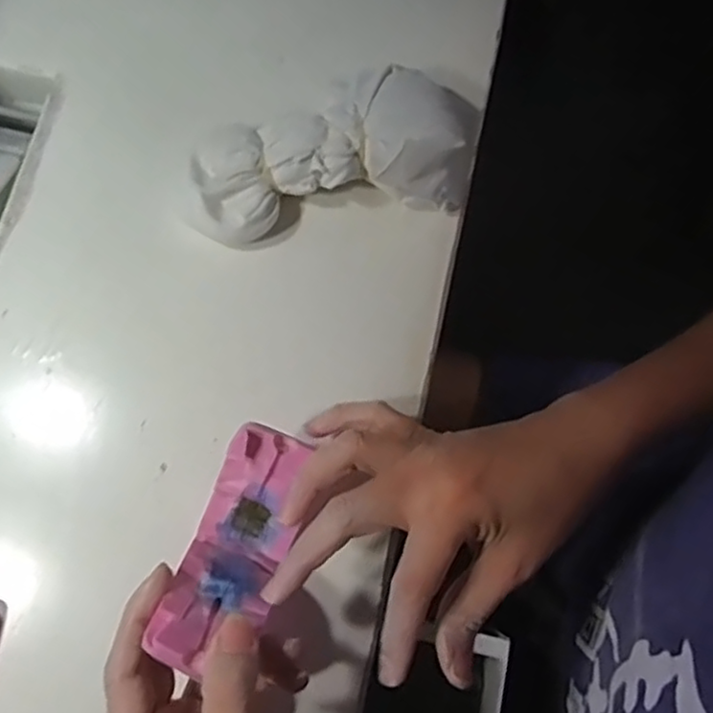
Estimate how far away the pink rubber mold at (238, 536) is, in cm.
32.0
